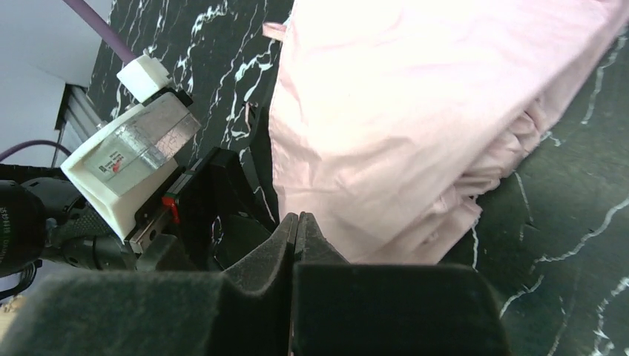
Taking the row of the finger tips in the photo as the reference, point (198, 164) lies above it.
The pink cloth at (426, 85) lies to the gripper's right.
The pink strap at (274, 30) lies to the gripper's left.
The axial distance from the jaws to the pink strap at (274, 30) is 224 mm.
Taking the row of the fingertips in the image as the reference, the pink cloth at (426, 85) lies above it.
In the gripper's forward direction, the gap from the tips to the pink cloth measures 55 mm.
